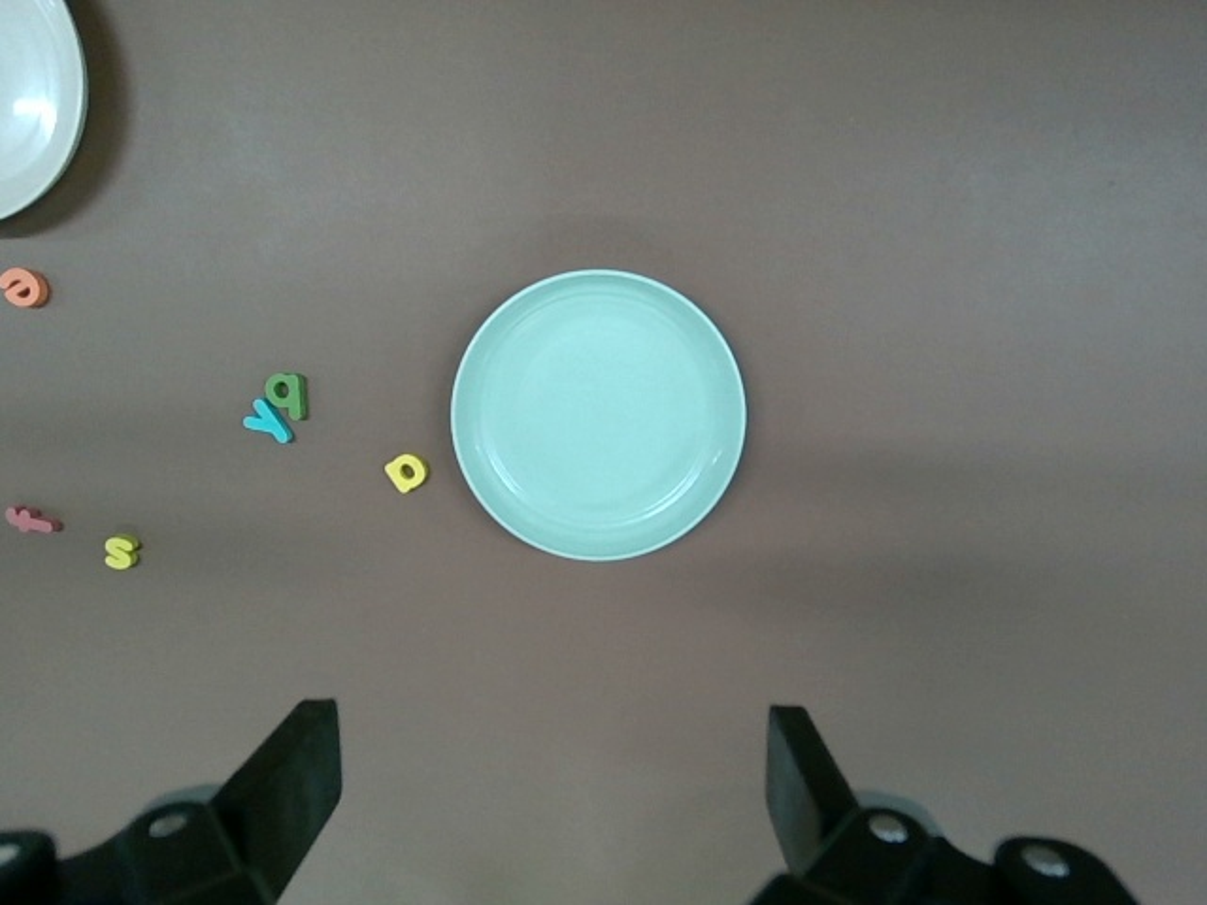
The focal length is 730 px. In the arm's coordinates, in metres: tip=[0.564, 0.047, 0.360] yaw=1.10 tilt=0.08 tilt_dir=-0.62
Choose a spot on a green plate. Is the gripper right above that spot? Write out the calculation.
Green plate: pixel (598, 415)
Going straight down, the gripper lands at: (593, 443)
Error right in the image ~ 0.004 m
Error up in the image ~ 0.020 m
Image right, in the arm's axes = (cos(yaw), sin(yaw)) = (cos(1.10), sin(1.10)) = (0.454, 0.891)
Image up, in the arm's axes = (-sin(yaw), cos(yaw)) = (-0.891, 0.454)
Move = error right * image right + error up * image up = 0.004 * (0.454, 0.891) + 0.020 * (-0.891, 0.454) = (-0.016, 0.013) m
Goal = tip + move = (0.564, 0.047) + (-0.016, 0.013) = (0.548, 0.060) m
Distance to move = sqrt((-0.016)**2 + 0.013**2) = 0.021 m
Lined up (within 0.02 m)? 0.021 >= 0.02, so no
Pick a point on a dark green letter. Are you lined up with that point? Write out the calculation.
Dark green letter: pixel (287, 394)
Going straight down, the gripper lands at: (593, 443)
Error right in the image ~ -0.214 m
Error up in the image ~ 0.038 m
Image right, in the arm's axes = (cos(yaw), sin(yaw)) = (cos(1.10), sin(1.10)) = (0.454, 0.891)
Image up, in the arm's axes = (-sin(yaw), cos(yaw)) = (-0.891, 0.454)
Move = error right * image right + error up * image up = -0.214 * (0.454, 0.891) + 0.038 * (-0.891, 0.454) = (-0.131, -0.173) m
Goal = tip + move = (0.564, 0.047) + (-0.131, -0.173) = (0.433, -0.126) m
Distance to move = sqrt((-0.131)**2 + (-0.173)**2) = 0.217 m
Lined up (within 0.02 m)? 0.217 >= 0.02, so no
